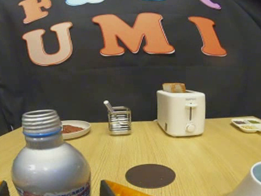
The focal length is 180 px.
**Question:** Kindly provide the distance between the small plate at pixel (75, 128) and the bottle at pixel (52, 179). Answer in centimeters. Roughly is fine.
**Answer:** 58 centimetres

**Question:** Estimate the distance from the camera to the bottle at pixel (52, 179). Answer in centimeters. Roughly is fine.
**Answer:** 12 centimetres

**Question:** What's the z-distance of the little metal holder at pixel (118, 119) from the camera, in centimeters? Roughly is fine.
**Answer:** 67 centimetres

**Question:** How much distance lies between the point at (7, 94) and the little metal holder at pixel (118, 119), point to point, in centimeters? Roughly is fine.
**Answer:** 86 centimetres

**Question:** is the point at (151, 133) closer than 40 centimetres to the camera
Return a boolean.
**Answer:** False

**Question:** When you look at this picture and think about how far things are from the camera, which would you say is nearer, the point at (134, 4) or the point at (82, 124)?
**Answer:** The point at (82, 124)

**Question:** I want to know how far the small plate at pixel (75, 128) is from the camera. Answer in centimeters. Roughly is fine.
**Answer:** 68 centimetres

